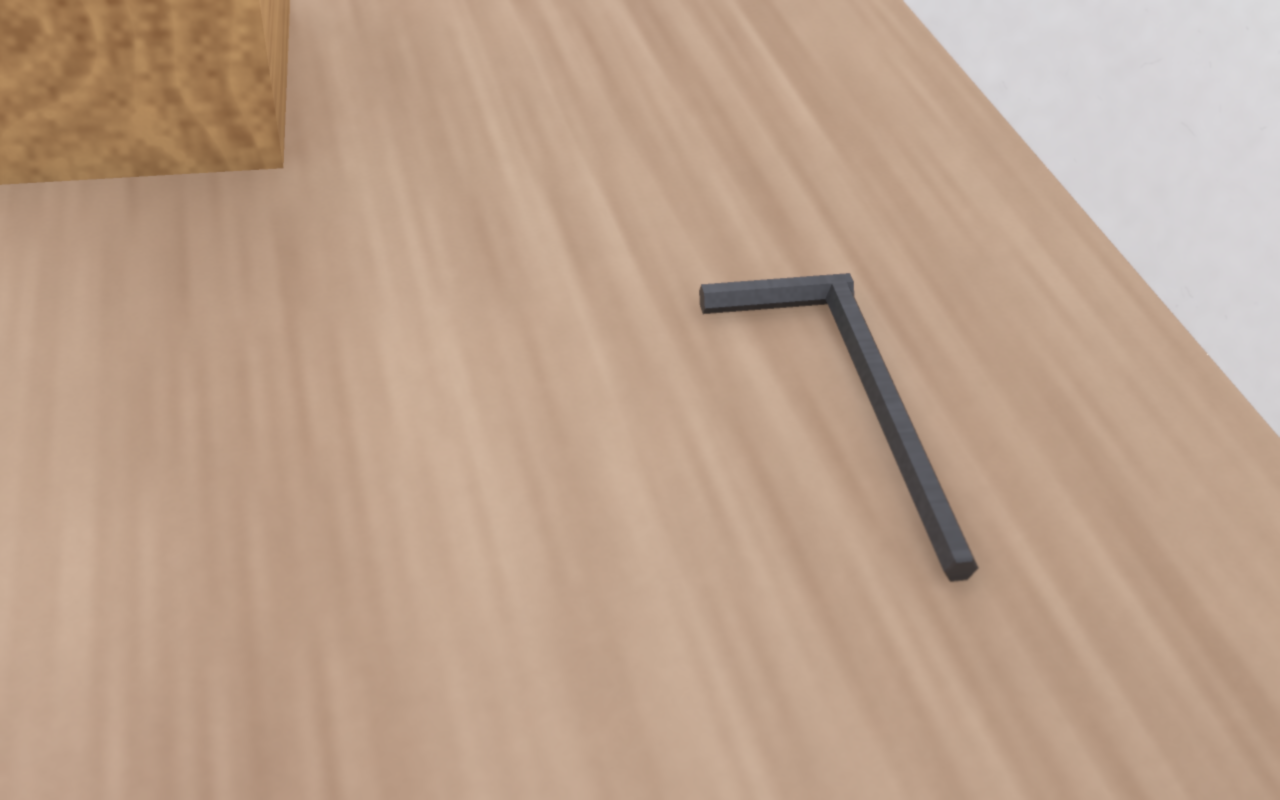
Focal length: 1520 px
- distance from camera to the hex key seen at (875,389): 0.220m
- estimated depth of the spot at (886,682): 0.184m
- the spot at (1133,50) depth from viewpoint: 0.494m
- depth to the spot at (698,62): 0.303m
